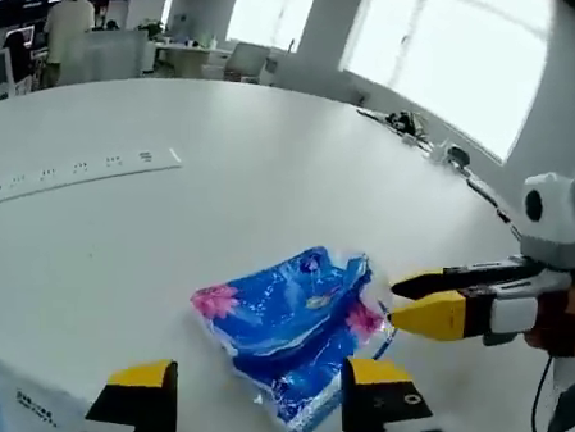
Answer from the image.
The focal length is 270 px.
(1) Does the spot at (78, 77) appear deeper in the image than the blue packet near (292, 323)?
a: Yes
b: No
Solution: a: Yes
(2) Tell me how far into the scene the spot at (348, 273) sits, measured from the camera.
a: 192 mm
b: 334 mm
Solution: a: 192 mm
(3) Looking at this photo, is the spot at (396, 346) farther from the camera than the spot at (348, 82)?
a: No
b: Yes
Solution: a: No
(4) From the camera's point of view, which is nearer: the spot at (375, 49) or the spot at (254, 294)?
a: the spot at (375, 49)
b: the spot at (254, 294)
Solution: b: the spot at (254, 294)
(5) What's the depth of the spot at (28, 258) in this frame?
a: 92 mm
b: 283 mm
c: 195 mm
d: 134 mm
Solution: d: 134 mm
